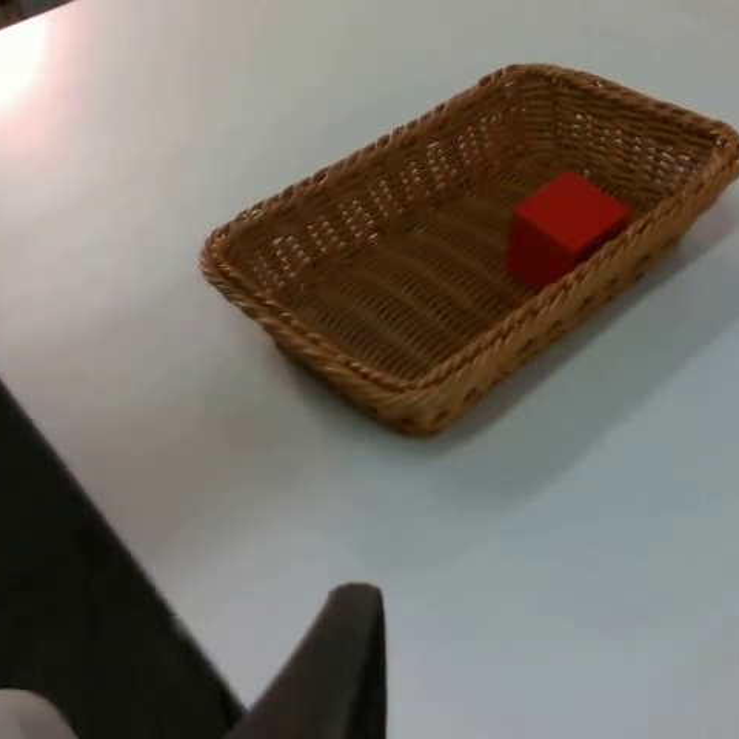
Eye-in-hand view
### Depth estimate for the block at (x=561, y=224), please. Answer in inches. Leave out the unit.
20.3

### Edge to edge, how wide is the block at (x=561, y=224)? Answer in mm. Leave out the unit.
68

